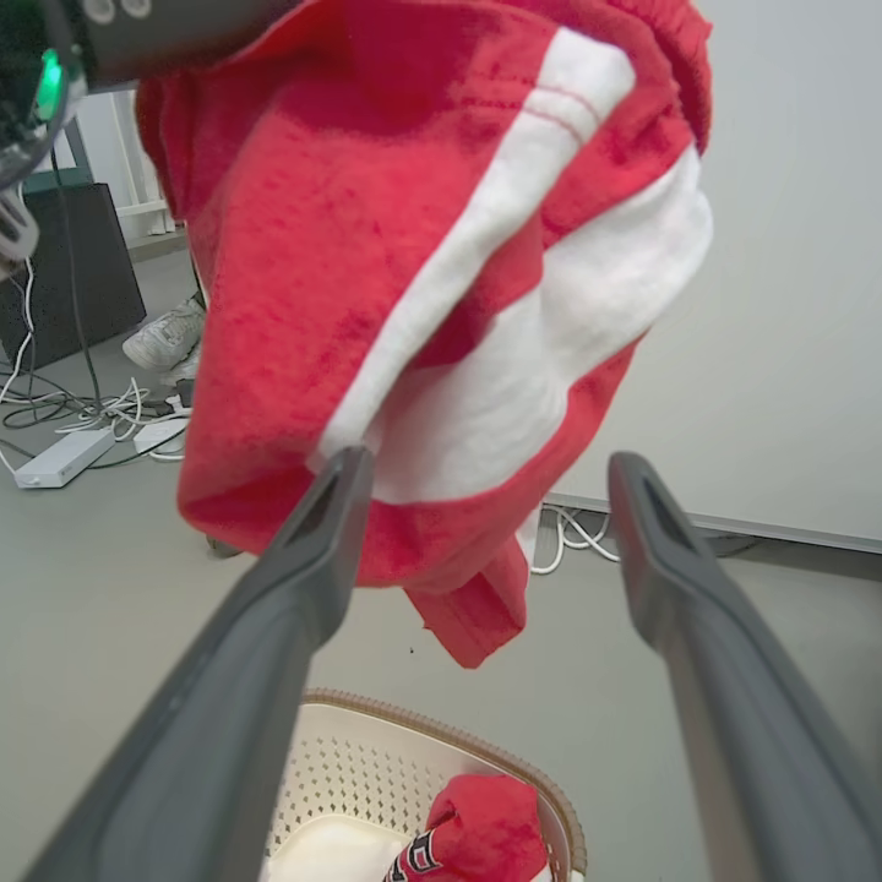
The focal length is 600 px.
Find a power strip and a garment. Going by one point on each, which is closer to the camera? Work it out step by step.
Power strip: at (77, 448), depth ~ 121.6 cm
Garment: at (426, 161), depth ~ 10.0 cm
Depths: 10.0 < 121.6
Closer to the camera: garment
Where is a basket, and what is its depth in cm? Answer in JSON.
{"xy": [377, 757], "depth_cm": 49.2}
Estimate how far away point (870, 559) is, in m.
0.825
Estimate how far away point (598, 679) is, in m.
0.679
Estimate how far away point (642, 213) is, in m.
0.120
